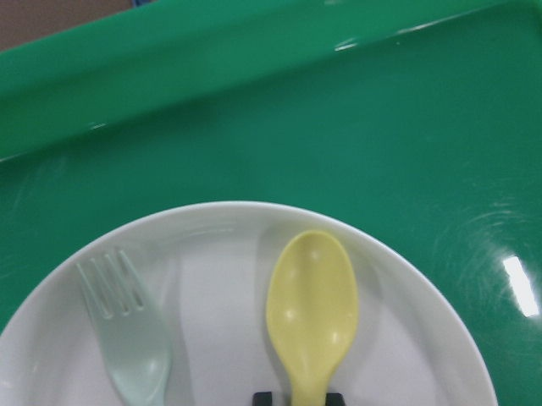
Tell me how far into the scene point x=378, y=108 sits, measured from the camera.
About 15.7 cm.

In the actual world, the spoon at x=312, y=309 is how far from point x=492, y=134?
Somewhere around 10.0 cm.

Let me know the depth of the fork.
Close to 15.0 cm.

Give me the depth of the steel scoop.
This photo doesn't show any steel scoop.

